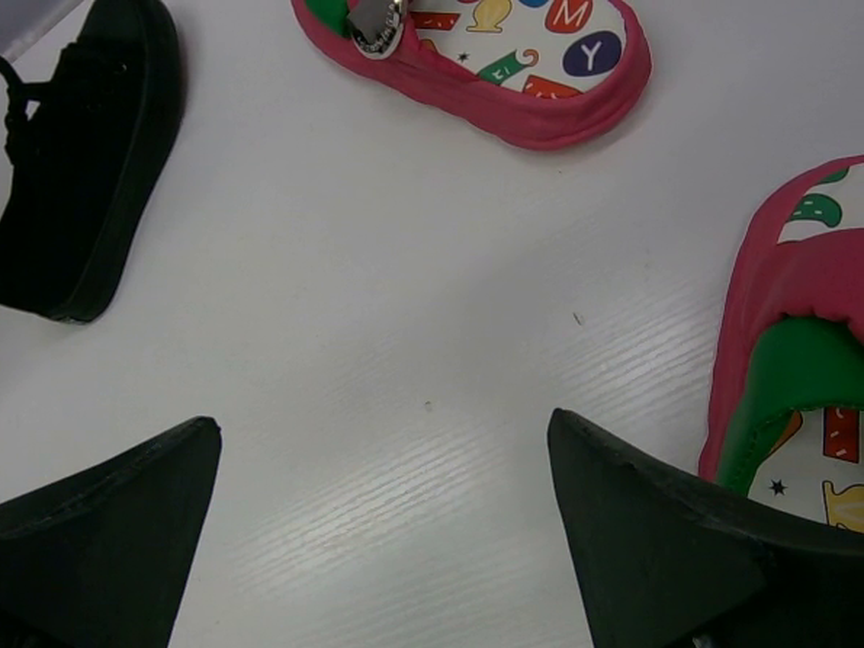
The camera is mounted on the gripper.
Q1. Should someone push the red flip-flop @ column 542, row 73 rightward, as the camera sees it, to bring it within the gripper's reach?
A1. No.

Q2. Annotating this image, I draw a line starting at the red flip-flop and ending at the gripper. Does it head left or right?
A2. Left.

